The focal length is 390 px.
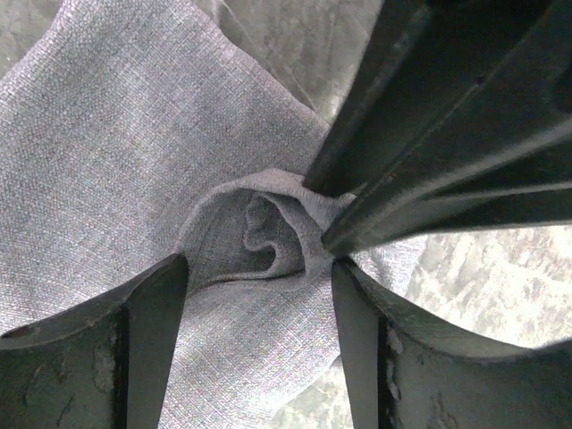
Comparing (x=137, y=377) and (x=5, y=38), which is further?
(x=5, y=38)

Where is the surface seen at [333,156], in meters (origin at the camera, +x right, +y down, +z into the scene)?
(0.014, -0.017, 0.112)

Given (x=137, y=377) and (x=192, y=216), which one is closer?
(x=137, y=377)

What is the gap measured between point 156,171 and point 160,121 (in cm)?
1.7

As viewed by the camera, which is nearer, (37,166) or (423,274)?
(37,166)

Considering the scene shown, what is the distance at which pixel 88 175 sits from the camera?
12.4 cm

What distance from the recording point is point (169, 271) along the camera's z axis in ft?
0.40

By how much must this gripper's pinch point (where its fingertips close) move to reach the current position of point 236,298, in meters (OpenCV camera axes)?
(-0.008, 0.014, 0.000)

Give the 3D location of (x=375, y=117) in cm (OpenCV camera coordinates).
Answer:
(2.3, -2.5, 10.1)

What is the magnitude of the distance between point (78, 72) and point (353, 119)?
0.08 meters

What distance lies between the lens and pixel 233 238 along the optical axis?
0.485 feet

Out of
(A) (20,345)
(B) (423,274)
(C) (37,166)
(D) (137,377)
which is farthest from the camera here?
(B) (423,274)

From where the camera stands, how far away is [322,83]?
15.2 centimetres

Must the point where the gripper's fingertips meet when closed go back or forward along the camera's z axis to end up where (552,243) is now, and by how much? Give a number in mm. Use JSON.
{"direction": "forward", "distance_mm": 79}

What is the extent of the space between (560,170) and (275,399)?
133 mm

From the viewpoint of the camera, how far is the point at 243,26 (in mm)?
136

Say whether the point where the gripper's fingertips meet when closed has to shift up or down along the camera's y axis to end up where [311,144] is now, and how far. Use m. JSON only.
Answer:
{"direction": "up", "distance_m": 0.045}

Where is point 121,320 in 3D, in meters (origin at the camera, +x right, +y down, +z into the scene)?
(-0.037, 0.024, 0.084)

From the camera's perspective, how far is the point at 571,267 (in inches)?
9.49

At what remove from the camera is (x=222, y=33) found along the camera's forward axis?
13.4 centimetres

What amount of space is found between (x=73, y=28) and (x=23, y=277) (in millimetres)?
82

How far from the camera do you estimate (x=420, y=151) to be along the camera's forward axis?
0.08 metres

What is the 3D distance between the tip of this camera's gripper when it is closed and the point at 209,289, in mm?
22

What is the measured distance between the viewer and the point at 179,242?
143 millimetres

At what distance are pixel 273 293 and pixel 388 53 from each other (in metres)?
0.10

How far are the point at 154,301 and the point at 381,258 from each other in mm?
93

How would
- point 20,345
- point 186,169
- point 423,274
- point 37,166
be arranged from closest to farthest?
point 20,345
point 37,166
point 186,169
point 423,274
